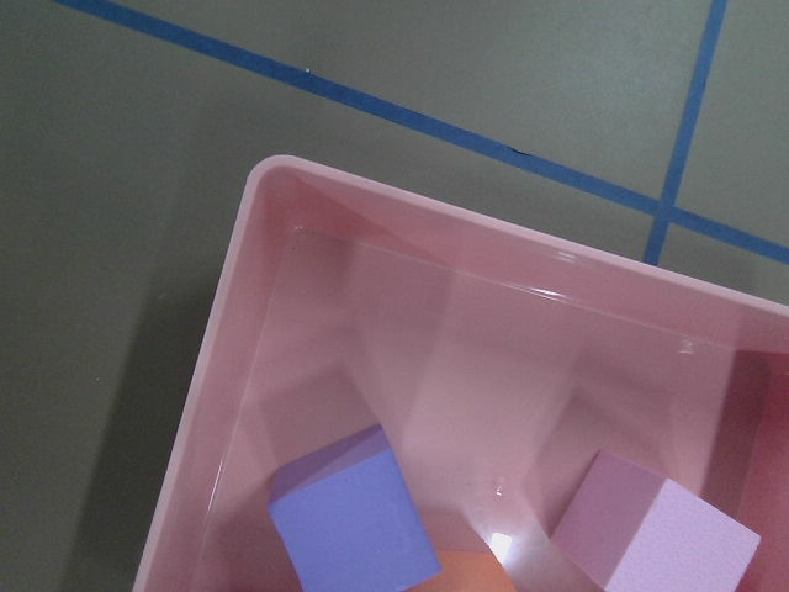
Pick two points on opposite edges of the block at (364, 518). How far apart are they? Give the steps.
Real size: about 6.0 cm
Edges: (289, 551), (411, 498)
Size in the image = sqrt((411 - 289)^2 + (551 - 498)^2) = 133 px
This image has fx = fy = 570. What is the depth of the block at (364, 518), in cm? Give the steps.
Distance = focal length * real size / size in the image = 570 * 6.0 / 133 = 25.7 cm
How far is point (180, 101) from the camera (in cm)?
32.6
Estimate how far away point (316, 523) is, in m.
0.262
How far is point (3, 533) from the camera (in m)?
0.304
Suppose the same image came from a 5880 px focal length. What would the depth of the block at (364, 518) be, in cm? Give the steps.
Distance = focal length * real size / size in the image = 5880 * 6.0 / 133 = 265.3 cm
